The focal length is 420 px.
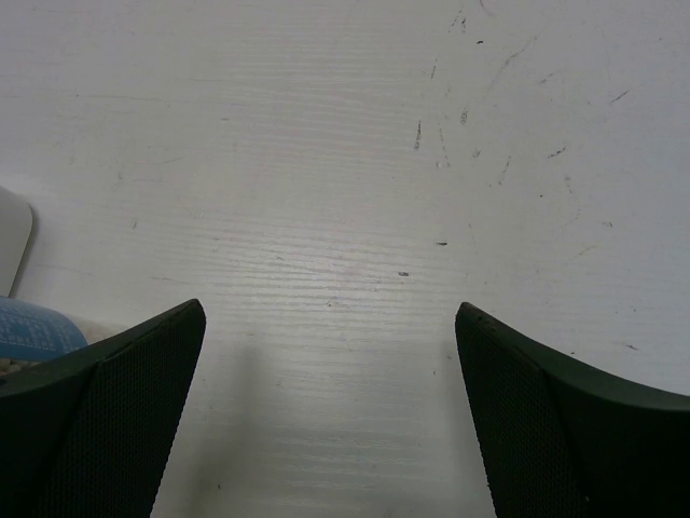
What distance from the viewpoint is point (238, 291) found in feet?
0.60

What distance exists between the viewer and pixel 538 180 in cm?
19.0

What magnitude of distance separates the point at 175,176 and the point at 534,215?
0.17 metres

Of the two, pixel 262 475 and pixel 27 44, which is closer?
pixel 262 475

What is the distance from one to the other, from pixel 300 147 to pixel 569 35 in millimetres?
150

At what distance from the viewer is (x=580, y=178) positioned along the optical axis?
189 mm

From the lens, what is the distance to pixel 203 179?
20.1 centimetres

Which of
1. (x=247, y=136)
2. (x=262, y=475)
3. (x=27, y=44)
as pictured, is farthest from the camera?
(x=27, y=44)

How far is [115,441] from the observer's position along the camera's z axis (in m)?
0.10

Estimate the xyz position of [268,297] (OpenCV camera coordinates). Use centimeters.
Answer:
(-3.3, 1.4, 18.1)

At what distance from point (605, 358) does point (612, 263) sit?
4.0 cm

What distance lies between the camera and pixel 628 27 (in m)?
0.21

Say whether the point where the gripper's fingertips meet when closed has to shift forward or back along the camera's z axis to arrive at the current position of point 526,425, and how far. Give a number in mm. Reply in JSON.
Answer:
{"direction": "back", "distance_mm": 58}

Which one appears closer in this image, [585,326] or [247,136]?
[585,326]

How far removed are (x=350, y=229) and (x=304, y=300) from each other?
0.123 feet

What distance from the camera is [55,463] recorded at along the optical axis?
75 millimetres

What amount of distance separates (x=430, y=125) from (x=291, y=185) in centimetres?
7.2

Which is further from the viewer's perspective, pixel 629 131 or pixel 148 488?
pixel 629 131

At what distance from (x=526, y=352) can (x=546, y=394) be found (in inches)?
0.68

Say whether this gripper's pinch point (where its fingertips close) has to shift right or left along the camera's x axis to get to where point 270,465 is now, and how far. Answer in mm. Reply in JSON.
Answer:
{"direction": "left", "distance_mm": 22}

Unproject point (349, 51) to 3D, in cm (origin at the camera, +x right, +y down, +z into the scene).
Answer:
(0.2, -11.2, 21.9)

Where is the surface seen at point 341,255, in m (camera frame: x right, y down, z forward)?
(-0.002, -0.004, 0.184)

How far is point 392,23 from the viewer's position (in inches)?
8.77

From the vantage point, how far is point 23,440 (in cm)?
6.8

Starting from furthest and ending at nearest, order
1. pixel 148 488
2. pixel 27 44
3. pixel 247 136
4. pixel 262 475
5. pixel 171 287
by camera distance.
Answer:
pixel 27 44, pixel 247 136, pixel 171 287, pixel 262 475, pixel 148 488

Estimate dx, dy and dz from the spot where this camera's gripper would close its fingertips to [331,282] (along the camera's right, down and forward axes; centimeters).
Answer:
(0.0, -0.9, 3.2)

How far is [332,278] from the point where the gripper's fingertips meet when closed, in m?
0.03
